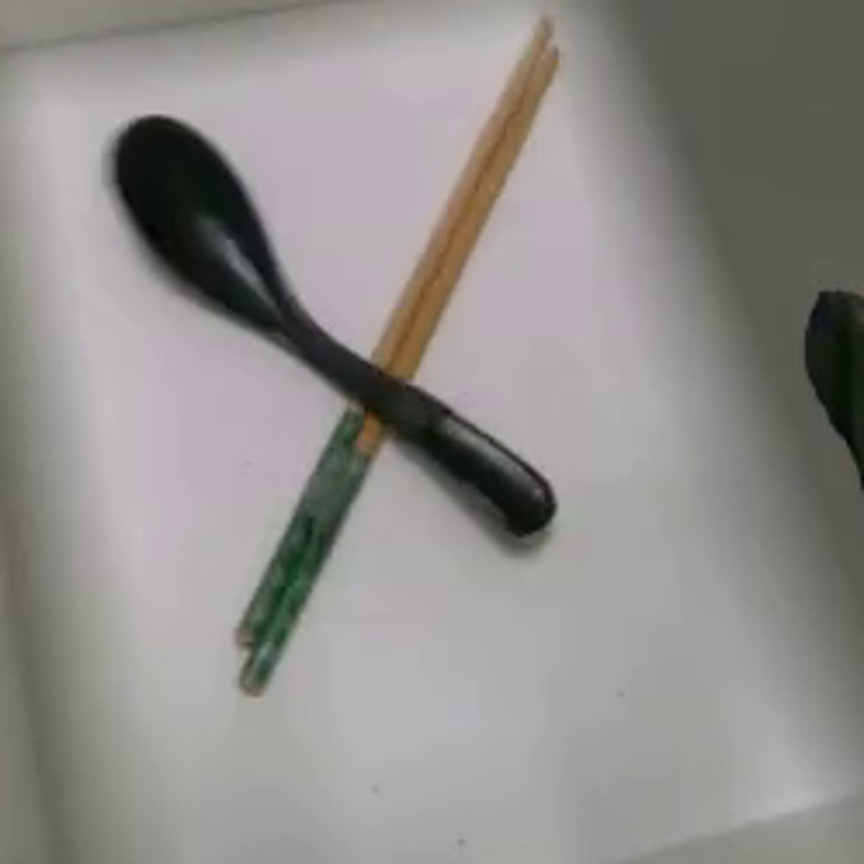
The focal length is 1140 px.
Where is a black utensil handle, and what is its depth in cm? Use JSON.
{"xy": [452, 438], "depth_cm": 34.5}
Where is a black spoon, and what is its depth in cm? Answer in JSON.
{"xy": [182, 192], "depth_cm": 36.3}
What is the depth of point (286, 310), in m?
0.36
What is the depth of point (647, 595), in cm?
34.7
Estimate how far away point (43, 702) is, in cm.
31.9
